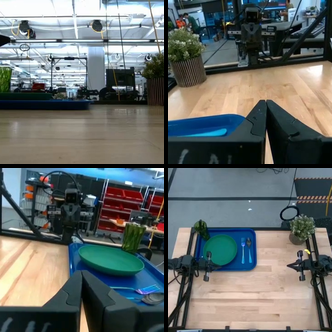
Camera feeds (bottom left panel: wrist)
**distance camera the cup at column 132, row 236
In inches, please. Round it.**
~27 in

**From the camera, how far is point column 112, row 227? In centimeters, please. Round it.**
~389 cm

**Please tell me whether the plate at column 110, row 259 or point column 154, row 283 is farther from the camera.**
The plate at column 110, row 259

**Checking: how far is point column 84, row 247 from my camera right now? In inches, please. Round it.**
~25 in

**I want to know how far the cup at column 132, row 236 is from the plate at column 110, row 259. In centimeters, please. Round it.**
~15 cm

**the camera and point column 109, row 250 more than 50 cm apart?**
Yes

